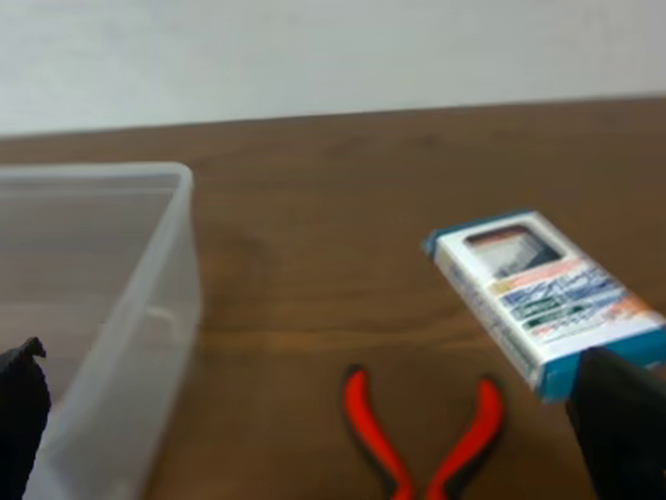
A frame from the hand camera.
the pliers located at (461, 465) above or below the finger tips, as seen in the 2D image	below
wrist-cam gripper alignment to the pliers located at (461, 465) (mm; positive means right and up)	[+71, -143]
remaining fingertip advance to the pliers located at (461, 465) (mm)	102
